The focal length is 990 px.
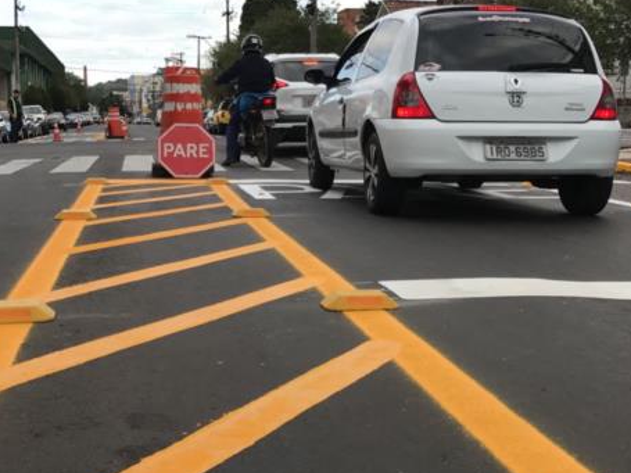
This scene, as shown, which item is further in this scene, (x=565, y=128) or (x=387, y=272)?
(x=565, y=128)

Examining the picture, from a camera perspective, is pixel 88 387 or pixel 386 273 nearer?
pixel 88 387

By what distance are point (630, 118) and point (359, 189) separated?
31827 mm

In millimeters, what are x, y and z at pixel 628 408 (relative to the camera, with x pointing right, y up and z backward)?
(1078, -592, -3406)

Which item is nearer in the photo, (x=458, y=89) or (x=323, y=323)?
(x=323, y=323)

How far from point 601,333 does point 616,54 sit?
39291 millimetres

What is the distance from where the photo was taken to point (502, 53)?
7.89m

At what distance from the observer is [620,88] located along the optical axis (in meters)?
48.4

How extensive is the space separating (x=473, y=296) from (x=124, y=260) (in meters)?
2.30

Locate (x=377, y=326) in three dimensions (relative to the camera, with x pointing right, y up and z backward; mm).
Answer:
(281, -407, -4459)

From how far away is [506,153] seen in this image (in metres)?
7.71

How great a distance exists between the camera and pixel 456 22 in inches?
316

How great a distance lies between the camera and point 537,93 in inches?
306

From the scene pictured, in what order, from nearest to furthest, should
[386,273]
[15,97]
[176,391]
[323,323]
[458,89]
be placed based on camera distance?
1. [176,391]
2. [323,323]
3. [386,273]
4. [458,89]
5. [15,97]

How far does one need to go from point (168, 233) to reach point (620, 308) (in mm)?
3555

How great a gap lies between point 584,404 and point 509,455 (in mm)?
595

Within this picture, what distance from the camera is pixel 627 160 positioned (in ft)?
51.2

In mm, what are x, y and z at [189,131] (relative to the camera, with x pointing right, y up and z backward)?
(-1504, 1255, -11794)

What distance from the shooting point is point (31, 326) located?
14.6 feet

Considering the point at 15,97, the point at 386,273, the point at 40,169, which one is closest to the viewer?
the point at 386,273

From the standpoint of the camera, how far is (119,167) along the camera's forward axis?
1394 cm

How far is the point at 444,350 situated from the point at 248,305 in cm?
118

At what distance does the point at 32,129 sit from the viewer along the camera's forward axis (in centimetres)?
4724
